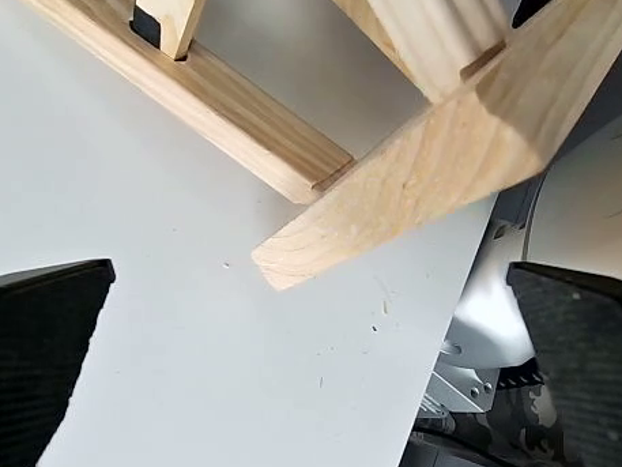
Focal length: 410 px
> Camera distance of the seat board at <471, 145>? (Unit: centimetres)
11.0 centimetres
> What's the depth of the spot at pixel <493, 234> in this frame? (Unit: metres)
0.321 metres
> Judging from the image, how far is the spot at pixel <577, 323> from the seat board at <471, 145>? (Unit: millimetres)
55 millimetres
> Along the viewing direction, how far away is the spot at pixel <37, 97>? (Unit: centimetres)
19.8 centimetres
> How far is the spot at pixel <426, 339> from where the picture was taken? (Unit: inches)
10.3 inches
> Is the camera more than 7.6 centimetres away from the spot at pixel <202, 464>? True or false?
true
